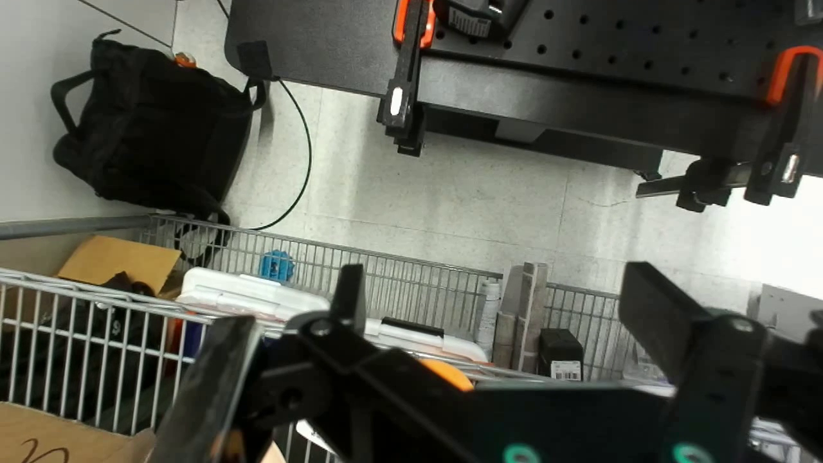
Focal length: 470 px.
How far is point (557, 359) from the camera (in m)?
0.85
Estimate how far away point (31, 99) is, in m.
0.82
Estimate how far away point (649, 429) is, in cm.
8.3
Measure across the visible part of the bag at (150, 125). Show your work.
Actual size ≈ 43.2 cm
Edges: (51, 96), (243, 153)
Apparent size = √((243 - 51)² + (153 - 96)²) = 200 px
